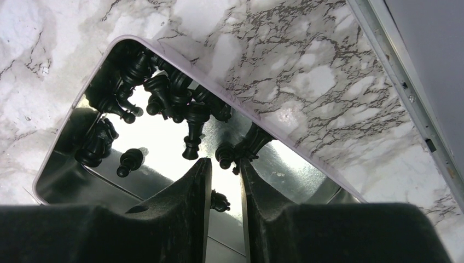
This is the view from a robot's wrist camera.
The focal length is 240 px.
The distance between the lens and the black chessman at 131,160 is 175 millimeters.
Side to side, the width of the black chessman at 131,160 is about 15 millimeters.
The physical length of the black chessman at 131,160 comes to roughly 23 millimeters.
